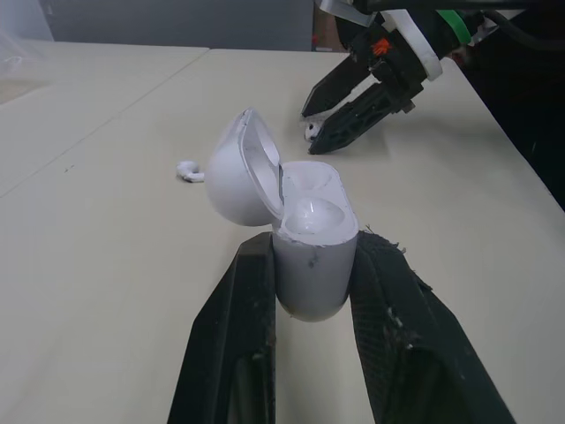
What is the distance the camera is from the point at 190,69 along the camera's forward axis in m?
0.499

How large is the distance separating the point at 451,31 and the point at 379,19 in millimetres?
50

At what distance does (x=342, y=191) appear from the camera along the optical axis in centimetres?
9.7

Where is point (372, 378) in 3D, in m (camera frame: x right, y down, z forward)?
(0.018, 0.035, 0.072)

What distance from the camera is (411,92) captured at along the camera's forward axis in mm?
254

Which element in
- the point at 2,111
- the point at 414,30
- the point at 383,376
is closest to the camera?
the point at 383,376

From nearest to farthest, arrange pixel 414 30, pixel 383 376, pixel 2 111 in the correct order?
pixel 383 376 < pixel 414 30 < pixel 2 111

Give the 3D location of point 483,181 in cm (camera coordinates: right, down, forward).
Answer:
(15.6, -2.4, 26.9)

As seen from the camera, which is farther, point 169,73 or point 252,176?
point 169,73

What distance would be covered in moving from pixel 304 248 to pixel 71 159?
28.0 cm

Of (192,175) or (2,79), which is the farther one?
(2,79)

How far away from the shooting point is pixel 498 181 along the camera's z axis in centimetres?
27.1

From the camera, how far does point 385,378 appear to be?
65 millimetres

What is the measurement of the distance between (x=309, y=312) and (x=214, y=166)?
0.041 meters

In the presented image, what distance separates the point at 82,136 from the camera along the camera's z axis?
316mm

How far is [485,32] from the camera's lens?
0.810ft

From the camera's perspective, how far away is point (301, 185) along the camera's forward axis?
0.101m

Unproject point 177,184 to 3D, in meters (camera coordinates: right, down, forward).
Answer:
(-0.078, -0.021, 0.255)

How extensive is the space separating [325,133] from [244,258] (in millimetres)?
222

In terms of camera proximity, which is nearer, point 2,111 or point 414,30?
point 414,30

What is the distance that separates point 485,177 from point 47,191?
0.333 m

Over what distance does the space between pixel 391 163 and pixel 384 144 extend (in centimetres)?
3.4

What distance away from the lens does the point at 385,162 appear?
0.919 feet
